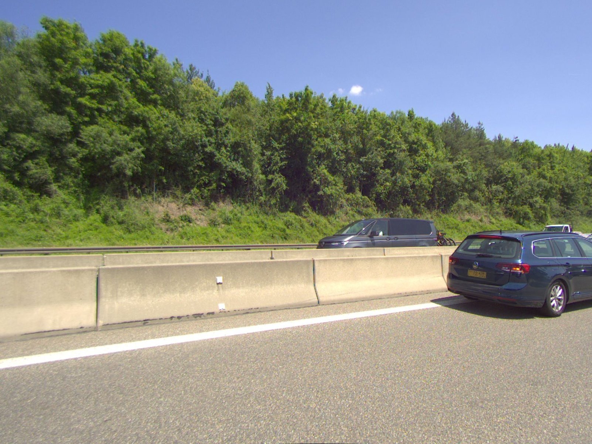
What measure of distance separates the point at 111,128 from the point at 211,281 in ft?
96.3

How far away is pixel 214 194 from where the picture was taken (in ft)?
123

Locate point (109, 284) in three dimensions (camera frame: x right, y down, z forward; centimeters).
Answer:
(-265, 86, 540)

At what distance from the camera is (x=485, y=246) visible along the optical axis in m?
6.50

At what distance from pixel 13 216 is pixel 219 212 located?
14839 millimetres

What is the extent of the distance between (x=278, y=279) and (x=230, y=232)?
24.5 meters

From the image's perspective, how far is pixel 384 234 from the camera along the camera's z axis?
13381mm

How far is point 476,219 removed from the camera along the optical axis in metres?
51.4

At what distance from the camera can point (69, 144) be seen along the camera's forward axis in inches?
1182

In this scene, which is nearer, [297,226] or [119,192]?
[119,192]

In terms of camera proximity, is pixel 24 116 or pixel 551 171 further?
pixel 551 171

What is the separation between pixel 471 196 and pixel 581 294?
55484mm

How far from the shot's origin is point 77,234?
87.0 feet

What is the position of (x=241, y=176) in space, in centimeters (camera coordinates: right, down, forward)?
(-538, -436, 3709)

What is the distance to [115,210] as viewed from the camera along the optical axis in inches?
1177

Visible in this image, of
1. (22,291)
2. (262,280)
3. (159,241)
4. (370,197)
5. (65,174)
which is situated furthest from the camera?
(370,197)

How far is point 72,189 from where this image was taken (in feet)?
100

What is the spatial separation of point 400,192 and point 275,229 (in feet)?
74.0

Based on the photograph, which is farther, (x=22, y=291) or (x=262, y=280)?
(x=262, y=280)

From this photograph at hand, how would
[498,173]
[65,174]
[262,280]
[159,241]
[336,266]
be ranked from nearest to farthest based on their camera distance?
[262,280] < [336,266] < [159,241] < [65,174] < [498,173]

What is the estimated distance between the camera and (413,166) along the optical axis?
1871 inches

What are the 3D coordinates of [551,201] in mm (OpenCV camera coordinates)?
(43786, -3342, 59527)

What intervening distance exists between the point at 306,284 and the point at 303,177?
3676 cm
